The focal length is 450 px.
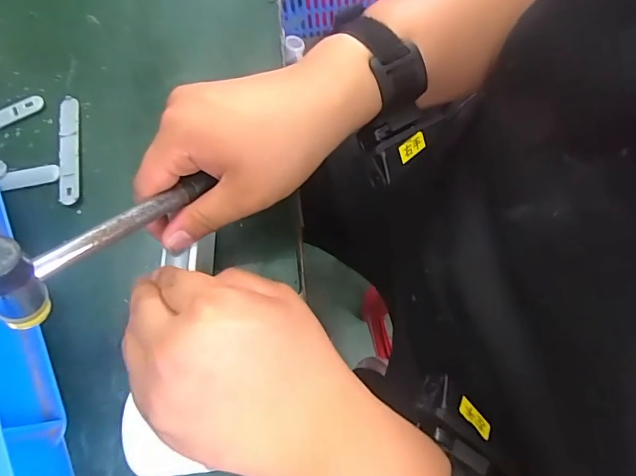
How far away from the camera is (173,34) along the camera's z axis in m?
0.39

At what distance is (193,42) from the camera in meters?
0.39

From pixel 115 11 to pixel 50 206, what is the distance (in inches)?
7.11

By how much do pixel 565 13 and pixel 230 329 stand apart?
229mm

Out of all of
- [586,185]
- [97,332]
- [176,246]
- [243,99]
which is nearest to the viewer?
[586,185]

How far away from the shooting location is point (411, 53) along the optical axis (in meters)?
0.27

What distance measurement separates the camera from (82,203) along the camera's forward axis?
34.9cm

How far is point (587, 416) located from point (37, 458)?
30.1 cm

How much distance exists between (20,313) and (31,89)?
0.24 meters

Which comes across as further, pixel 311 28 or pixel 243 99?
pixel 311 28

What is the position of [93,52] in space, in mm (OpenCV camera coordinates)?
(-190, -158, 383)

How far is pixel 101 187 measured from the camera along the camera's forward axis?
354 mm

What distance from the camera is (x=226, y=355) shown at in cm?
20.2

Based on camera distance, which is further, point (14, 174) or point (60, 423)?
point (14, 174)

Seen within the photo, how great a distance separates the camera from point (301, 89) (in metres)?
0.26

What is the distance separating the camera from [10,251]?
205 millimetres

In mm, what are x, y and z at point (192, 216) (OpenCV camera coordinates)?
(-77, -13, 278)

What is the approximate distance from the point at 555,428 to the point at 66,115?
40.1 centimetres

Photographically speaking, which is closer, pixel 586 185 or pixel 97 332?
pixel 586 185

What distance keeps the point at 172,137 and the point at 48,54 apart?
230 mm

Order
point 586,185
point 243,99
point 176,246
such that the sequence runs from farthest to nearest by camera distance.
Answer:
point 176,246 > point 243,99 > point 586,185

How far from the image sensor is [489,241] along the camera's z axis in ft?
0.97

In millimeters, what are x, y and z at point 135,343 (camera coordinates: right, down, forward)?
(-92, 53, 227)
